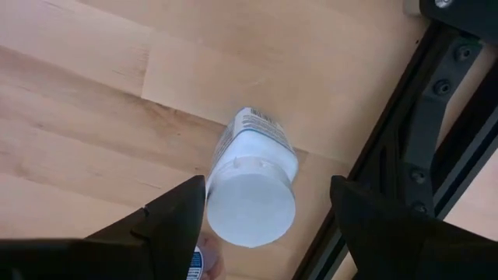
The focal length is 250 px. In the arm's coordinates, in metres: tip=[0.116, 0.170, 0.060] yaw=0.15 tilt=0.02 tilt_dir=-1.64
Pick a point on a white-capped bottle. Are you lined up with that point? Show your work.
White-capped bottle: at (250, 187)
Where the gripper would land: (271, 185)
Error right in the picture ≈ -0.009 m
Error up in the picture ≈ 0.002 m
Picture right, in the arm's axes = (cos(yaw), sin(yaw)) = (cos(0.15), sin(0.15)) = (0.989, 0.149)
Picture up, in the arm's axes = (-sin(yaw), cos(yaw)) = (-0.149, 0.989)
Move = error right * picture right + error up * picture up = -0.009 * (0.989, 0.149) + 0.002 * (-0.149, 0.989) = (-0.009, 0.001) m
Target = tip + move = (0.116, 0.170) + (-0.009, 0.001) = (0.107, 0.171) m
Length of the move = sqrt((-0.009)^2 + 0.001^2) = 0.009 m
Lined up (within 0.02 m)? 0.009 < 0.02, so yes
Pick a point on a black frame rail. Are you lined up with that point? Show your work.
Black frame rail: at (405, 162)
Where the gripper would land: (271, 185)
Error right in the picture ≈ 0.081 m
Error up in the picture ≈ -0.006 m, ignoring height (the point only appears above the landing spot because of the viewpoint)
Picture right, in the arm's axes = (cos(yaw), sin(yaw)) = (cos(0.15), sin(0.15)) = (0.989, 0.149)
Picture up, in the arm's axes = (-sin(yaw), cos(yaw)) = (-0.149, 0.989)
Move = error right * picture right + error up * picture up = 0.081 * (0.989, 0.149) + (-0.006) * (-0.149, 0.989) = (0.081, 0.006) m
Target = tip + move = (0.116, 0.170) + (0.081, 0.006) = (0.197, 0.176) m
Length of the move = sqrt(0.081^2 + 0.006^2) = 0.081 m
Lined up (within 0.02 m)? 0.081 >= 0.02, so no
